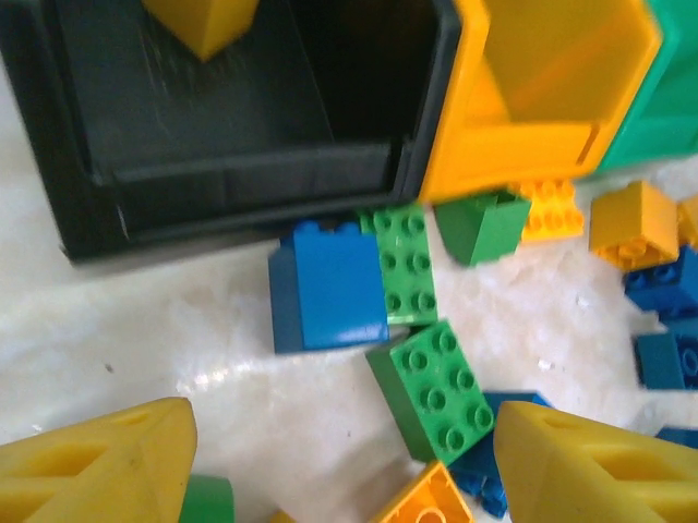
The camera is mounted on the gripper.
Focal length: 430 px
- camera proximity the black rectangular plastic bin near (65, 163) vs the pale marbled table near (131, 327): black rectangular plastic bin
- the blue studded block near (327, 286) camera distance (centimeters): 14.3
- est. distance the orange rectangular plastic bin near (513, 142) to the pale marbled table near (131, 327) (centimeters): 16.6
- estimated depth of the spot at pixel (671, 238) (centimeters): 24.0
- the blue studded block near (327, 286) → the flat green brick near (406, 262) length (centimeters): 4.4
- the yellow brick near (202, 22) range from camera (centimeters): 16.0
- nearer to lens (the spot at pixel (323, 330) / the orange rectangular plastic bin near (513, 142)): spot at pixel (323, 330)
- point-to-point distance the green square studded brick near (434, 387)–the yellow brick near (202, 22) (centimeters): 16.2
